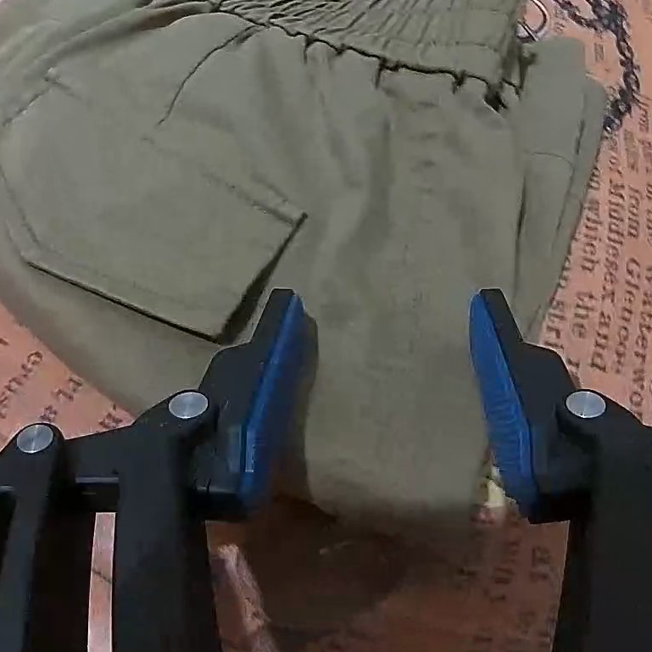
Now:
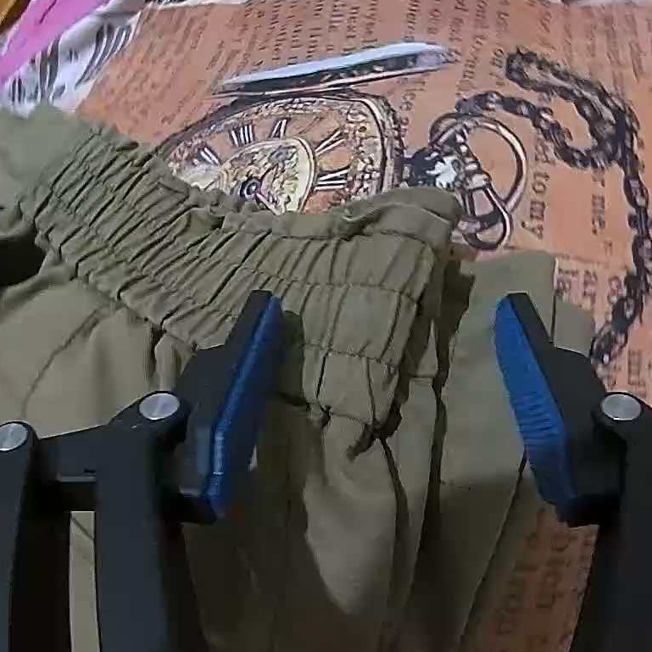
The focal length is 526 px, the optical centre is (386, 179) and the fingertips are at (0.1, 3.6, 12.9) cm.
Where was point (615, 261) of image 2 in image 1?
[611, 79]
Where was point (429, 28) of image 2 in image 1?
out of view
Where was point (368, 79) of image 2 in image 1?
out of view
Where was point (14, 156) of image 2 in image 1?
out of view
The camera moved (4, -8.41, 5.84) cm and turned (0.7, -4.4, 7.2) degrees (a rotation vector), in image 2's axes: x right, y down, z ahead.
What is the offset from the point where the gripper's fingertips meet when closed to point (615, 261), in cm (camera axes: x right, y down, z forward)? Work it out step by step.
Match in image 1: (611, 79)
Lens distortion: too large to triangulate
Depth by eye ≈ 15.8 cm
Right of the camera ≈ 7.5 cm
Down from the camera ≈ 2.7 cm
From the fingertips = (right, down, depth) − fingertips = (7.5, 2.7, 15.8) − (0.1, 3.6, 12.9) = (7.4, -0.9, 2.9) cm
Would the fingertips close on that exact spot? no
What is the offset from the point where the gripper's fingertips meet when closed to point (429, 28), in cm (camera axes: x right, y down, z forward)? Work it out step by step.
Match in image 1: out of view, so can't triangulate
Depth by eye ≈ 24.4 cm
Right of the camera ≈ 2.1 cm
Down from the camera ≈ -7.3 cm
From the fingertips = (right, down, depth) − fingertips = (2.1, -7.3, 24.4) − (0.1, 3.6, 12.9) = (2.0, -10.9, 11.5) cm
Would the fingertips close on that exact spot? no
